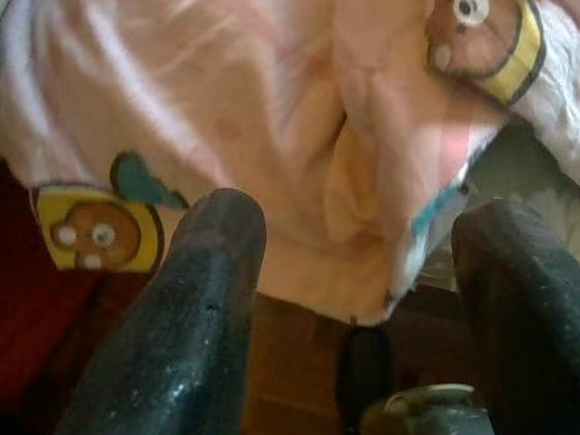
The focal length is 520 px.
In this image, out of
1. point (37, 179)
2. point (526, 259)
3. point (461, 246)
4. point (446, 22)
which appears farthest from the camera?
point (37, 179)

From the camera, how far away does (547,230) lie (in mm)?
86

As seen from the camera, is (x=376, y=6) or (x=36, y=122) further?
(x=36, y=122)

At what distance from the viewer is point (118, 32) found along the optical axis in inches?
10.34

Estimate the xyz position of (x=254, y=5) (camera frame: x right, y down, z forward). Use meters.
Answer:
(-0.018, -0.104, 0.250)

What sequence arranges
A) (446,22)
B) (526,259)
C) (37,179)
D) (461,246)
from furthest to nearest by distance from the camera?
1. (37,179)
2. (446,22)
3. (461,246)
4. (526,259)

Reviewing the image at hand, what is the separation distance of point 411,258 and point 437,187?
3.1 cm

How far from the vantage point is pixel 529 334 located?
0.069 m

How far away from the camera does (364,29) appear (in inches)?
8.25

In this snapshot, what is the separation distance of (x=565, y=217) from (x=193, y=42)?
0.729 feet

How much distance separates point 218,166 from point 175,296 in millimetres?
212

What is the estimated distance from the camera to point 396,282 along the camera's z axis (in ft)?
0.684

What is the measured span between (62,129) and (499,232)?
26.0 cm

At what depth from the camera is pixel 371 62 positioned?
0.204 meters

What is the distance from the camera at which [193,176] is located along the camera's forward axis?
280 mm

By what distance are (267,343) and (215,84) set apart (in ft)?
1.606

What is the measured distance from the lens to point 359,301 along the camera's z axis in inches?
10.67

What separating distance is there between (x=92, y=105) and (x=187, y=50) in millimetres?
61

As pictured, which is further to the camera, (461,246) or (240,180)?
(240,180)

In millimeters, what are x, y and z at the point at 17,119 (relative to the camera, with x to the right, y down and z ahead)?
(-146, -52, 282)

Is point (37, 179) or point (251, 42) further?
point (37, 179)

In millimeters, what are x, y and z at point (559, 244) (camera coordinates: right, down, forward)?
(43, 4, 80)

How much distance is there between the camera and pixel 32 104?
0.926 feet
